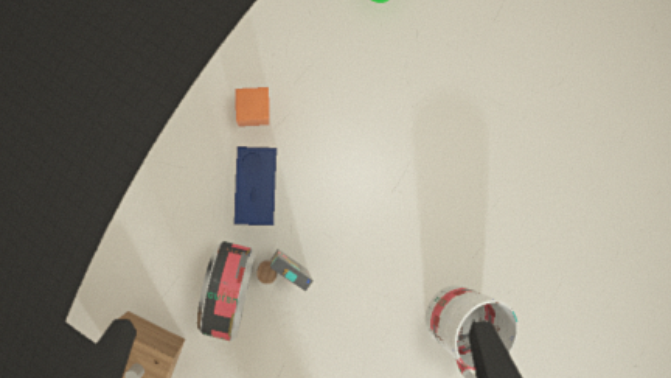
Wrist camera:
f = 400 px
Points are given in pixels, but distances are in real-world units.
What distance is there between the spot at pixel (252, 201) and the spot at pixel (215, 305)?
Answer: 118 millimeters
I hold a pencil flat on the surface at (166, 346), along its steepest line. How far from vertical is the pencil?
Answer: 1 degree
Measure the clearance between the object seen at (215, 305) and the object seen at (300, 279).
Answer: 15 millimeters
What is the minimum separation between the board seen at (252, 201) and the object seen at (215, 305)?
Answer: 23 millimeters
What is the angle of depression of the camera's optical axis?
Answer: 81 degrees
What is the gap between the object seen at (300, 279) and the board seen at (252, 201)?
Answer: 23 millimeters
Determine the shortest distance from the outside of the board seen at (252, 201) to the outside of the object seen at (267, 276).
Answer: 34 millimeters
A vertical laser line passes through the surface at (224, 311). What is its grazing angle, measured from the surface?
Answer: 81 degrees
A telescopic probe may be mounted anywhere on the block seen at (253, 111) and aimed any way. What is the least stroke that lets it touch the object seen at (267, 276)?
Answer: 132 millimeters
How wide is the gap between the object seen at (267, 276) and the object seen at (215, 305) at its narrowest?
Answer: 5 millimeters
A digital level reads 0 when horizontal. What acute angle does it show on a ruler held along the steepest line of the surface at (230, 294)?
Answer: 11 degrees
